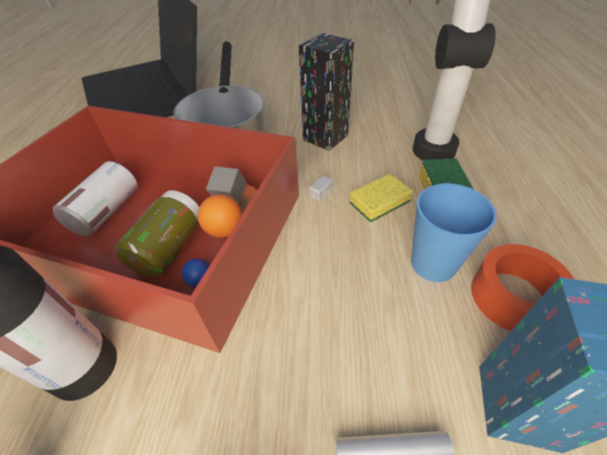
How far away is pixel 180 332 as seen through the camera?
0.409 m

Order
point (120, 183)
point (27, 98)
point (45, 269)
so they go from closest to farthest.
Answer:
1. point (45, 269)
2. point (120, 183)
3. point (27, 98)

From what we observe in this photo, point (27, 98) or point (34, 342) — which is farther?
point (27, 98)

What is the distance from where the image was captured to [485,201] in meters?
0.424

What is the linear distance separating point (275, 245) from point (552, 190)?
19.27 inches

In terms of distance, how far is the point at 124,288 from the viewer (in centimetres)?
36.3

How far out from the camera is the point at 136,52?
1110 millimetres

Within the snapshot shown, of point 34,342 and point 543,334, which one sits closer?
point 543,334

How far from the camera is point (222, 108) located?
73.8 cm

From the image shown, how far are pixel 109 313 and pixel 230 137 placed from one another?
31.1cm

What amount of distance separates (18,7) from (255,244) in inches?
76.00

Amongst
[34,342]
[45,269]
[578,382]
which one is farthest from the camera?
[45,269]

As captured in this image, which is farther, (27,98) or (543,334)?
(27,98)

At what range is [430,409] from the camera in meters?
0.368

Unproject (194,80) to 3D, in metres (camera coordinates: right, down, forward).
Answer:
(-0.252, -0.342, 0.792)

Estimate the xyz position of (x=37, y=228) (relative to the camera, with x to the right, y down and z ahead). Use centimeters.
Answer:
(-44.5, 0.2, 57.2)

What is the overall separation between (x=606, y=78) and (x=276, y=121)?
84.3 centimetres

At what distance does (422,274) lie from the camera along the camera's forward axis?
1.564 ft

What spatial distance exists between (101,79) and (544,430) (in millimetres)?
1174

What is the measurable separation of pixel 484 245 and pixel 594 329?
0.297 m

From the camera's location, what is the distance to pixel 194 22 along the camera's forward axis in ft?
2.356

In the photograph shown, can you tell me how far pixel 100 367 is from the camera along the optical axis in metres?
0.387

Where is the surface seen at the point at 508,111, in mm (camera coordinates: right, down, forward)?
(466, -264, 775)
